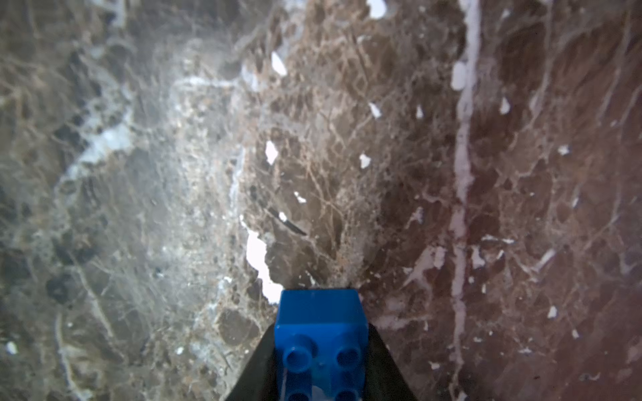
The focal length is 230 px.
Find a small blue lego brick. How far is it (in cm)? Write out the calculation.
Location: (322, 322)
Edges: (275, 345), (367, 345)
Size in pixels = 367 - 275 = 92 px
Physical size ~ 3.2 cm
Distance from the camera = focal length * physical size / size in pixels = 230 * 3.2 / 92 = 8.0 cm
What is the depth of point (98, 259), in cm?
8.4
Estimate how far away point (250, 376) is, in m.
0.07
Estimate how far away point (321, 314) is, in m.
0.08
